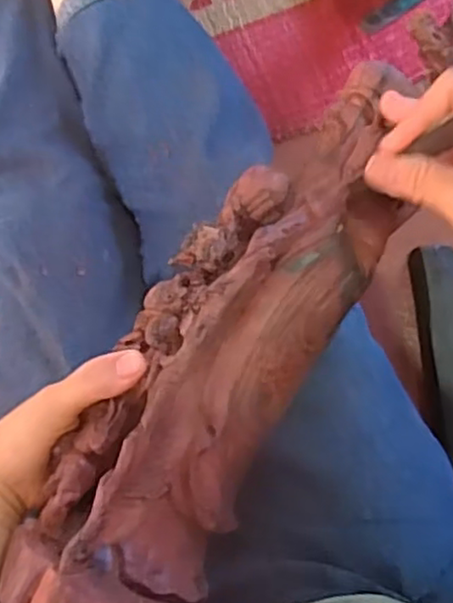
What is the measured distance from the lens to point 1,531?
0.37 m

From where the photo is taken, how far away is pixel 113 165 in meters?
0.48

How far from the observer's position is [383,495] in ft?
1.32

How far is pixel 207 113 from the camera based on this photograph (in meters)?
0.46

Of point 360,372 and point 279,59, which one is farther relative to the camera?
point 279,59

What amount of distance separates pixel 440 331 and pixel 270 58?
32.3cm

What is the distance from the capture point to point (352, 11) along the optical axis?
0.68m

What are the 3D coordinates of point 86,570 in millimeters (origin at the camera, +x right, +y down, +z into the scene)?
(-65, 126, 324)

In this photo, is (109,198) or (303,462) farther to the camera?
(109,198)

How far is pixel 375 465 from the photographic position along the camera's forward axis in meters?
0.41

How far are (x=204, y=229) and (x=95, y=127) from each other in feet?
0.55

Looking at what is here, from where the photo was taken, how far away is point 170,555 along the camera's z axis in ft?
1.14

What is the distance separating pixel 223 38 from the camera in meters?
0.68

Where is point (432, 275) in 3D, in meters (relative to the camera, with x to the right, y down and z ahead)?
(0.191, -0.024, 0.610)

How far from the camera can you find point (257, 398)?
360 millimetres

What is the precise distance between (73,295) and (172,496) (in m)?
0.16

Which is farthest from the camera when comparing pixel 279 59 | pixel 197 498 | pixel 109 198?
pixel 279 59

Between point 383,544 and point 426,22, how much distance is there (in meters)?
0.30

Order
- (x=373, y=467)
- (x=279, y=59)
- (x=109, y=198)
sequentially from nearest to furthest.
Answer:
(x=373, y=467) → (x=109, y=198) → (x=279, y=59)

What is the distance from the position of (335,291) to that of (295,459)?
0.368ft

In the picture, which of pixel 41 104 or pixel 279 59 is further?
pixel 279 59

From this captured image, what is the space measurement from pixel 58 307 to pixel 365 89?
235mm

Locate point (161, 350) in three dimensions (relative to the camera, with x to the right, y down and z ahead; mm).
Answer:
(-33, 25, 357)
